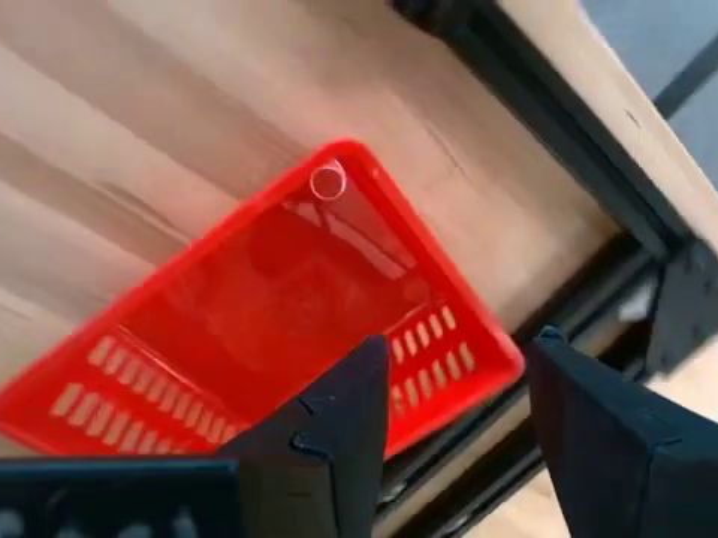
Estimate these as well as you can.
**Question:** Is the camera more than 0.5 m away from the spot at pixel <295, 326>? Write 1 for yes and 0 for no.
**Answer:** 0

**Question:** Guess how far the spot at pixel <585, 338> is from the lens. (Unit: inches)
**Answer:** The depth is 9.0 in.

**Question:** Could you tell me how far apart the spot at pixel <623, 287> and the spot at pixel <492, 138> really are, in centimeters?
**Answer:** The distance is about 9.6 cm.

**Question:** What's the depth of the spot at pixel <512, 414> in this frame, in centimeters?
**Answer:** I'd estimate 27.2 cm.

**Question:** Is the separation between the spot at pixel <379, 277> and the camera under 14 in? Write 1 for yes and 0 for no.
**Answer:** 1

